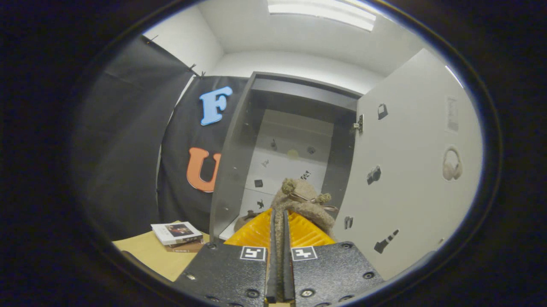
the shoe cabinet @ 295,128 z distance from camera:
657 mm
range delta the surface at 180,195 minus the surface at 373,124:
484 mm
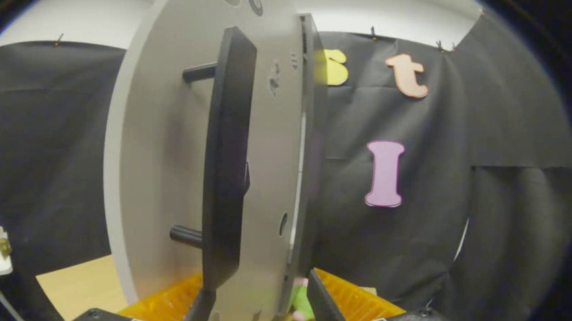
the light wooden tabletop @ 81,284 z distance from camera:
410 mm
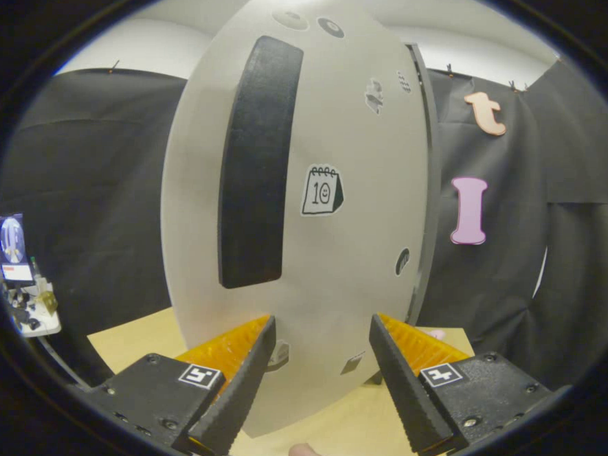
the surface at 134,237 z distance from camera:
799 mm
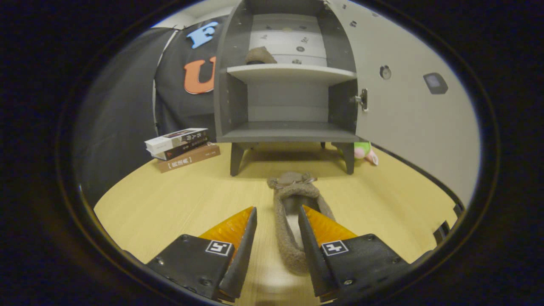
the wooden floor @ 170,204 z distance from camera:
243 mm
